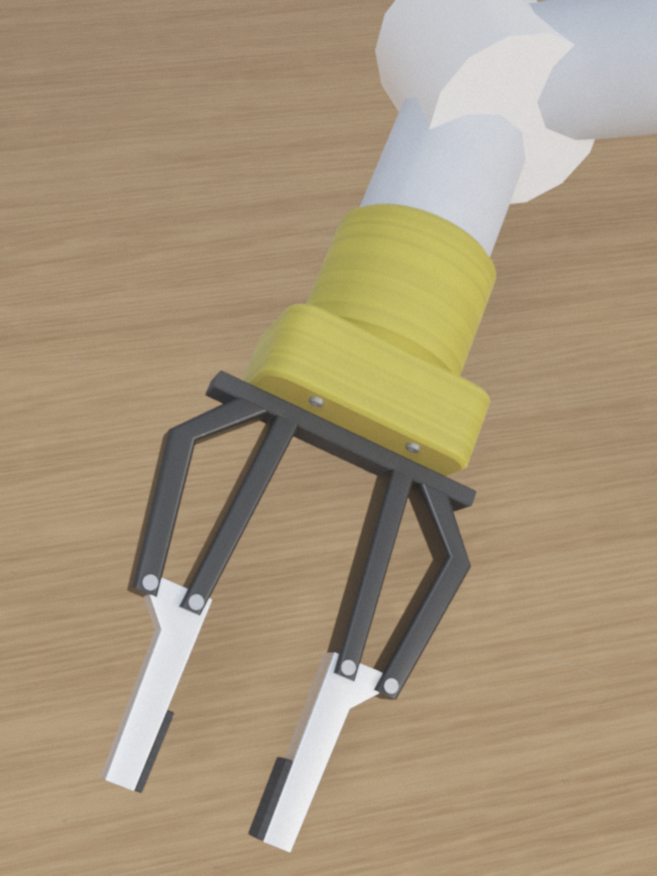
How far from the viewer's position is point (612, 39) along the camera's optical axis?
1.305 feet

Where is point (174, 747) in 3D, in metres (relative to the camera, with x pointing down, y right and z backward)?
(0.124, -0.062, -0.495)

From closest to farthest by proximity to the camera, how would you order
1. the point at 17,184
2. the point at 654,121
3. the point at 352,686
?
1. the point at 352,686
2. the point at 654,121
3. the point at 17,184

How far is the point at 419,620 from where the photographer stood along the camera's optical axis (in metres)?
0.39

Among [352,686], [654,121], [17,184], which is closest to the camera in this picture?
[352,686]

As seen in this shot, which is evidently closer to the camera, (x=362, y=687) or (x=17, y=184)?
(x=362, y=687)

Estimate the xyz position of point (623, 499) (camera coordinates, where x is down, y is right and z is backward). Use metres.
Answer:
(0.030, 0.146, -0.609)

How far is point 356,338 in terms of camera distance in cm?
37.8

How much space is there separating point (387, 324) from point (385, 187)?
0.06 metres

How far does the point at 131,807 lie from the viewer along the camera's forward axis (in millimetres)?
474

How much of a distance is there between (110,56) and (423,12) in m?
0.64

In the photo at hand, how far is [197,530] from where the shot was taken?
589 mm

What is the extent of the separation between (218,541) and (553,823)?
0.632 feet

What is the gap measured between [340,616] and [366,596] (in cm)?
1.4

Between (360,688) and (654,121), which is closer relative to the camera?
(360,688)

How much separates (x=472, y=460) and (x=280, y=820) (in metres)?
0.30

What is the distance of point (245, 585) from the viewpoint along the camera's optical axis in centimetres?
56.2

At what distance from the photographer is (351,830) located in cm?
46.7

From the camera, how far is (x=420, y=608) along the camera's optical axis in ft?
1.28

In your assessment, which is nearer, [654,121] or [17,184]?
[654,121]

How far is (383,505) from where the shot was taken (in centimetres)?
39.2

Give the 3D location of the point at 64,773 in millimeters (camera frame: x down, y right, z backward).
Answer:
(132, -104, -485)
